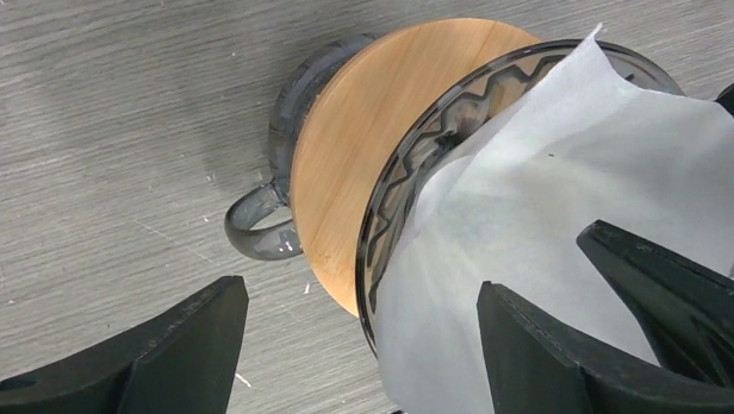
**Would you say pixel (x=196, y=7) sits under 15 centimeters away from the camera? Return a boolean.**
False

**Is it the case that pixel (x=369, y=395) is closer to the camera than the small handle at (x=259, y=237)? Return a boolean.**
False

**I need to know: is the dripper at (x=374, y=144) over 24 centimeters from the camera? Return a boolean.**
False

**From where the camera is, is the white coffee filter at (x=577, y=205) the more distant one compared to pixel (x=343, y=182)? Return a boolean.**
False

